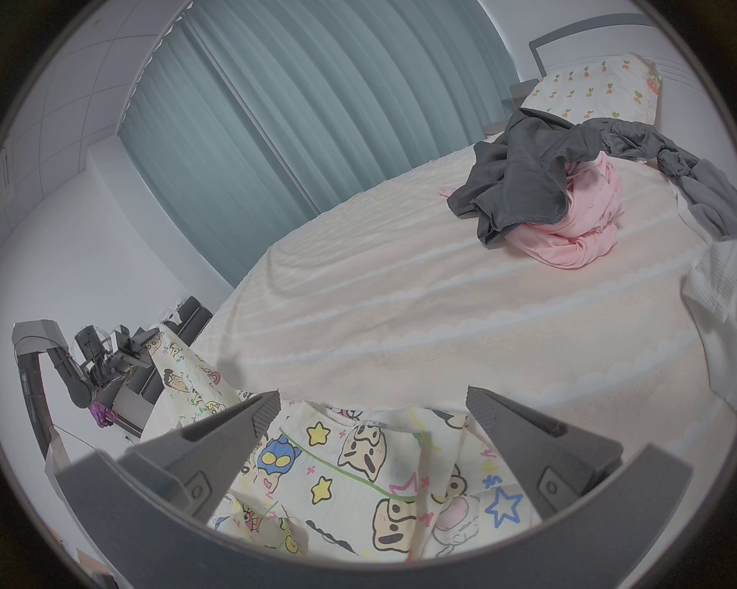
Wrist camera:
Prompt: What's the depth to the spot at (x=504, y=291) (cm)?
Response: 19 centimeters.

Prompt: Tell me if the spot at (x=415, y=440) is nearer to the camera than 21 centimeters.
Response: Yes.

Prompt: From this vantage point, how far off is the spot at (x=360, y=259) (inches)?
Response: 16 inches.

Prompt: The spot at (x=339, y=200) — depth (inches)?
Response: 55 inches.

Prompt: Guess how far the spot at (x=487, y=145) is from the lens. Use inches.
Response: 10 inches.

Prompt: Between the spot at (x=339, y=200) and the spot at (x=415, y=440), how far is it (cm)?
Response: 155 centimeters.

